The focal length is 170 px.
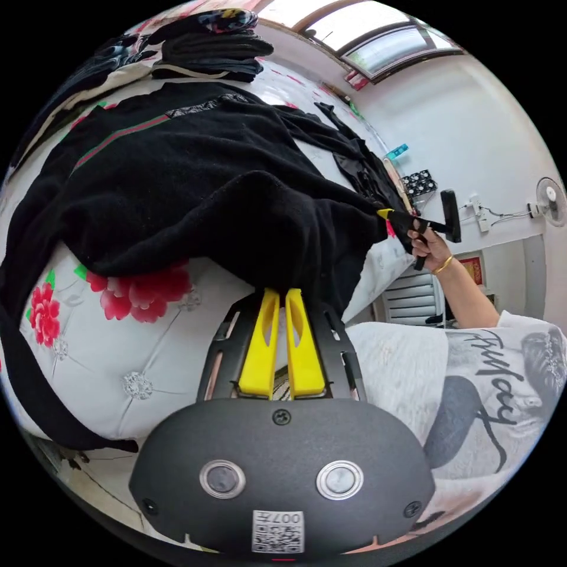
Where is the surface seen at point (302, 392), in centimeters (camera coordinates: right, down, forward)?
(0.7, 4.3, 6.1)

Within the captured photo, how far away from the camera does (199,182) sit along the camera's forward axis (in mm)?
173

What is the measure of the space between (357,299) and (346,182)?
0.349 meters

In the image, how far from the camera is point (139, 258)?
125 mm

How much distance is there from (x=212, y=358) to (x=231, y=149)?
284 mm

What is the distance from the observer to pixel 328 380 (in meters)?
0.064

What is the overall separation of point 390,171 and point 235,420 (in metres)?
1.370

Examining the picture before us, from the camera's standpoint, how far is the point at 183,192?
0.162 metres

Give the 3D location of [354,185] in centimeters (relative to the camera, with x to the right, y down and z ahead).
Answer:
(21.5, -32.2, 43.3)

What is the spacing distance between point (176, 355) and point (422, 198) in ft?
5.878

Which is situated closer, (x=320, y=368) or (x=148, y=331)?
(x=320, y=368)

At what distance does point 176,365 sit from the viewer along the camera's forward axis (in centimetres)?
14.3

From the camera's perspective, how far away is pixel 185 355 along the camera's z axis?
0.151m

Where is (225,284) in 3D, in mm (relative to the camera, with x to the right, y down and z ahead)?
(-71, -5, 191)

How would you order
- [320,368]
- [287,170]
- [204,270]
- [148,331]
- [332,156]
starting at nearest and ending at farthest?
[320,368]
[148,331]
[204,270]
[287,170]
[332,156]

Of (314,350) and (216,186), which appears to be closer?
(314,350)

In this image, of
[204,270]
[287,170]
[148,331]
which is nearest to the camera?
[148,331]

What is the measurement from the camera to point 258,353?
0.245 ft

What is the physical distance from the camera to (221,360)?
70mm

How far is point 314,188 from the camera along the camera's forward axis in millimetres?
266

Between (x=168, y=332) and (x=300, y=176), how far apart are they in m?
0.304
